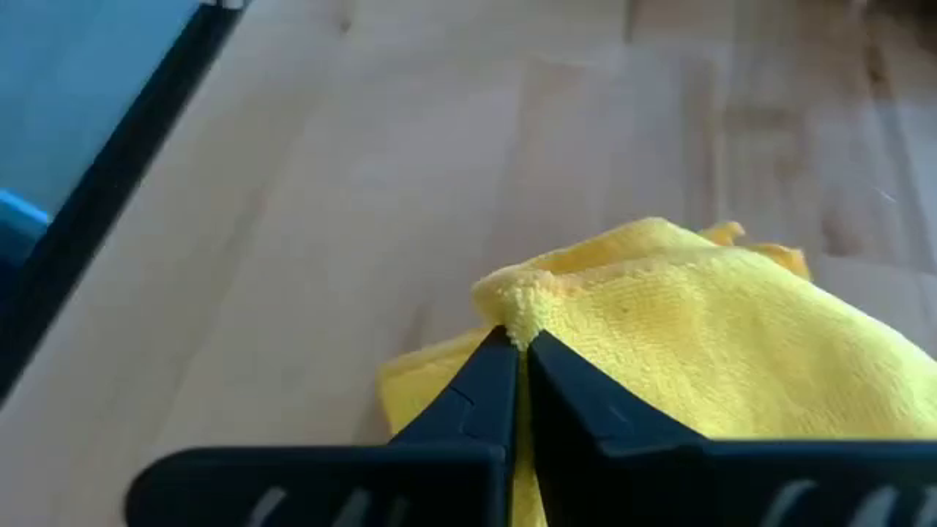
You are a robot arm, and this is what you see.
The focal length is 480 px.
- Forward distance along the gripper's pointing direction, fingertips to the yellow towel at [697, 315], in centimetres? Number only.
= 2
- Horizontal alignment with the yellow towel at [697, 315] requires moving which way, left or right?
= right
